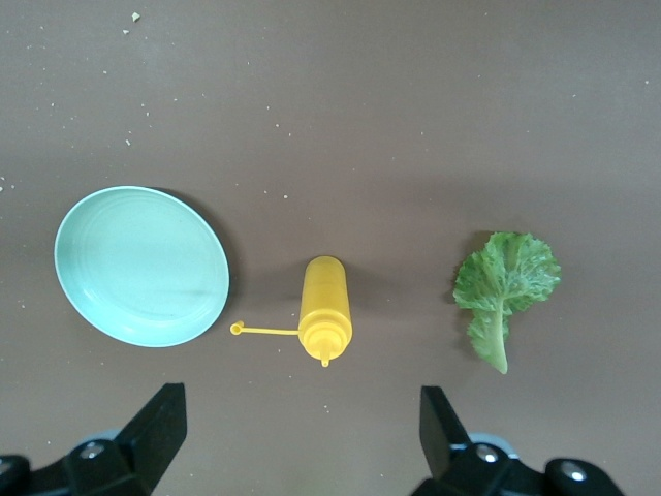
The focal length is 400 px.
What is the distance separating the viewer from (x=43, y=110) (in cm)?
41.8

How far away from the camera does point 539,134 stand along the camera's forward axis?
1.387 ft

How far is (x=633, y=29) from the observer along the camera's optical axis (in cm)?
38.9

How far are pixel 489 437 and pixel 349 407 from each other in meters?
0.197

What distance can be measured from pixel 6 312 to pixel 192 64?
0.392 m

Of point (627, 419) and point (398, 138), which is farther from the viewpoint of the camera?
point (627, 419)

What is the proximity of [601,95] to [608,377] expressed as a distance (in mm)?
361

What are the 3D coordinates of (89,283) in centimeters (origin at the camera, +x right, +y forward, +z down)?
(-29.2, 47.5, 4.1)

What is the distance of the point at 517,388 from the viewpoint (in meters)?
0.534

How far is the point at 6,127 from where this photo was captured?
42.4 cm

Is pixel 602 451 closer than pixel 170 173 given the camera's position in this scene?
No

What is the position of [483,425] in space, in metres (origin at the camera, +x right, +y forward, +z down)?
(0.211, 0.555, 0.246)

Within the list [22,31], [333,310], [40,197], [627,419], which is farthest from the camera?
[627,419]

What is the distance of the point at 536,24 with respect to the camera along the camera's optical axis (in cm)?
38.8

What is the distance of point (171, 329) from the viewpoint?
19.40 inches

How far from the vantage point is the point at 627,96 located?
0.409 metres

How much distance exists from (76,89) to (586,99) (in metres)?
0.528
